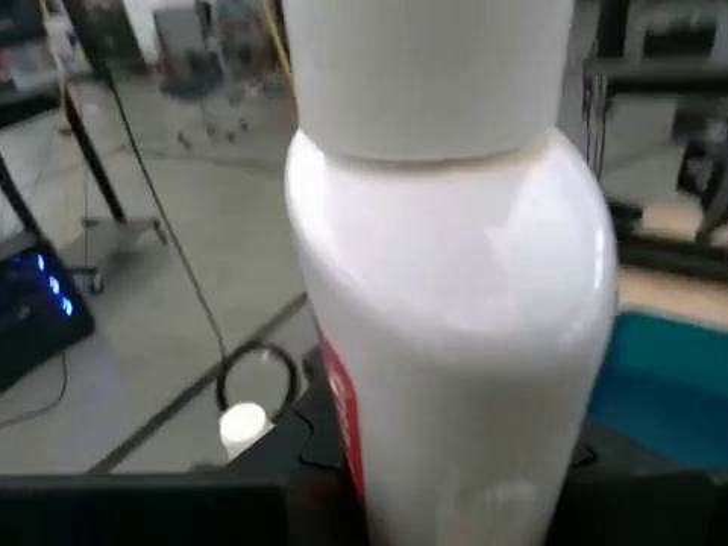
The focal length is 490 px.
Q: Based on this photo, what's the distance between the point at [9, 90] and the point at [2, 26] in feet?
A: 0.9
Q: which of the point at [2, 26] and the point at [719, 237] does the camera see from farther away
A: point at [2, 26]
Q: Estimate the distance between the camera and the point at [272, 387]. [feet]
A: 5.4
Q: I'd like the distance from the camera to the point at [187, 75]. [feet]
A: 14.0
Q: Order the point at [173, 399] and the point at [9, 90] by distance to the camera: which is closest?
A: point at [173, 399]
